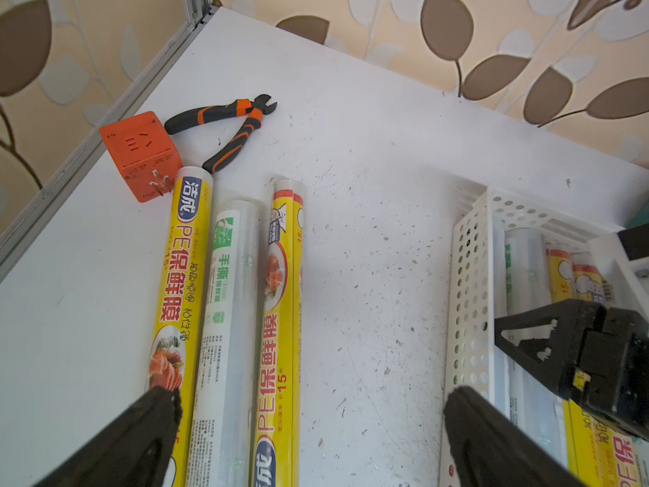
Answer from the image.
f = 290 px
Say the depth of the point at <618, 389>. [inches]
About 7.7 inches from the camera.
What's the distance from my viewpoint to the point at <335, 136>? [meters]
Maybe 0.431 meters.
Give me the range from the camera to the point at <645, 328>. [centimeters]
I'd say 20.7 centimeters.
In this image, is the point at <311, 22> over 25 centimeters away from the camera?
yes
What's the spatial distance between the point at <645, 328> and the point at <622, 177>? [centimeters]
Around 47.8 centimeters, point to point.
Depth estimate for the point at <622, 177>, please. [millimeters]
It's 530 millimeters away.
